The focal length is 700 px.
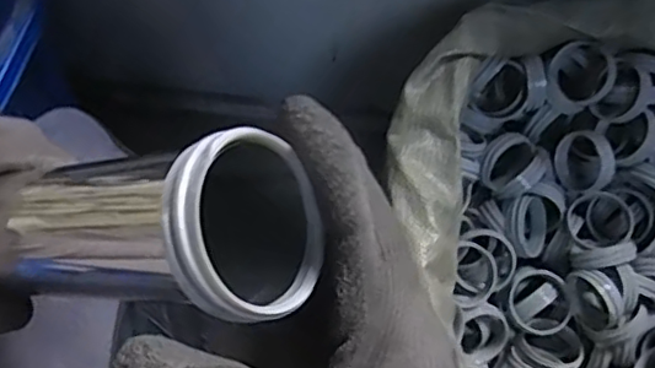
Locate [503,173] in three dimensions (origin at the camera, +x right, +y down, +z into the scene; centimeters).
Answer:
(17.6, -1.0, 69.7)

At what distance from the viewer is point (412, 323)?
8.36 inches

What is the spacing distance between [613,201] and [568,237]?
59 mm

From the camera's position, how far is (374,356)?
8.26 inches

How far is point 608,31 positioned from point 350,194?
46.9cm

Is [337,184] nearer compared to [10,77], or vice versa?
[337,184]

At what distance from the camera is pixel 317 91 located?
83.2 cm

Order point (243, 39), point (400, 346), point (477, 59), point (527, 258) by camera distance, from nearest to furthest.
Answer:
1. point (400, 346)
2. point (477, 59)
3. point (527, 258)
4. point (243, 39)

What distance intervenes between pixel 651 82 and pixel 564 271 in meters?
0.196

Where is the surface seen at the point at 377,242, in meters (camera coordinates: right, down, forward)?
(0.016, 0.018, 0.219)

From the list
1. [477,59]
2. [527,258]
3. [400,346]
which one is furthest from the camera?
[527,258]

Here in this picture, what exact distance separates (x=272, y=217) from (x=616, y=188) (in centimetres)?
54.5

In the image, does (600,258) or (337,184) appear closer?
(337,184)

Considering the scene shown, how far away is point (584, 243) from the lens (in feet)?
2.198

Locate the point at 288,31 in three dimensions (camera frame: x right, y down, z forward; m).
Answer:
(-0.044, -0.169, 0.770)

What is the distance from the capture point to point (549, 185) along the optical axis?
2.204ft

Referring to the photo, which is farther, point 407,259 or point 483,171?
point 483,171

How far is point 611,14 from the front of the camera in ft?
1.997

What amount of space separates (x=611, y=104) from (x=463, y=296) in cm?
23.2

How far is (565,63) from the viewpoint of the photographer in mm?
681

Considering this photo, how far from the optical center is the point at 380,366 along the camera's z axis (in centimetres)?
20.8

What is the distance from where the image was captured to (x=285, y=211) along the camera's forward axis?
0.817ft

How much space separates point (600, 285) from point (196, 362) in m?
0.532
